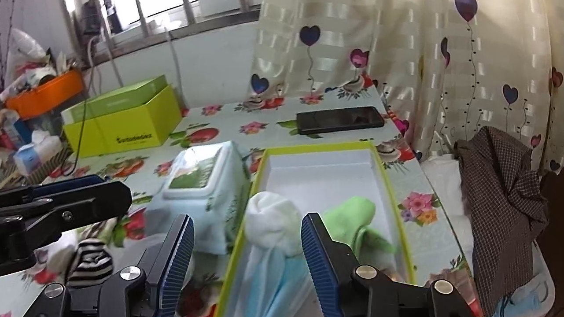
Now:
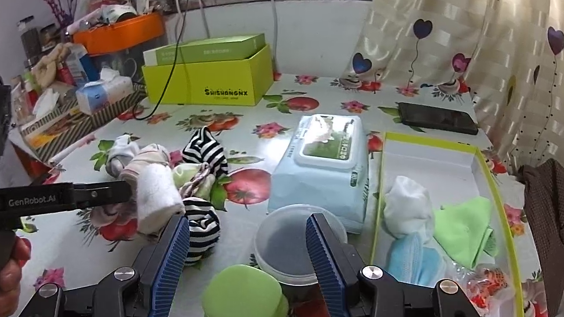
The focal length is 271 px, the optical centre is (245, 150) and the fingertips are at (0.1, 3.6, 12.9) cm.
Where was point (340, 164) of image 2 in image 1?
[199, 192]
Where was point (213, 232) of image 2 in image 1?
[105, 266]
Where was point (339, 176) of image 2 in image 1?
[196, 204]
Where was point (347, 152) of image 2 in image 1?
[207, 179]
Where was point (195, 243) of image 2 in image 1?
[90, 277]
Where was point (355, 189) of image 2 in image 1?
[211, 213]
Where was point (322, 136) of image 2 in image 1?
[188, 168]
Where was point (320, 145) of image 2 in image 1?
[185, 177]
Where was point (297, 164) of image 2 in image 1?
[164, 198]
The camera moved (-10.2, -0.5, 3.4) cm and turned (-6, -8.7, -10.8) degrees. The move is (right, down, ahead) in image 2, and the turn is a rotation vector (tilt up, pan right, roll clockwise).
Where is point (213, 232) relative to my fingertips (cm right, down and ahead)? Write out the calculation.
Same point in image 1: (105, 266)
Lens distortion: too large to triangulate
Estimated depth ≈ 24.0 cm
Right of the camera ≈ -3.0 cm
Down from the camera ≈ 7.5 cm
From the fingertips = (right, down, depth) - fingertips = (-3.0, 7.5, 24.0) - (0.1, 3.6, 12.9) = (-3.1, 3.9, 11.1) cm
Between the fingers? no
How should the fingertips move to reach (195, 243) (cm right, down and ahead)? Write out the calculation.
Same point in image 1: (90, 277)
Lens distortion: too large to triangulate
Estimated depth ≈ 22.7 cm
Right of the camera ≈ -4.4 cm
Down from the camera ≈ 8.3 cm
From the fingertips = (right, down, depth) - fingertips = (-4.4, 8.3, 22.7) - (0.1, 3.6, 12.9) = (-4.5, 4.7, 9.8) cm
Between the fingers? no
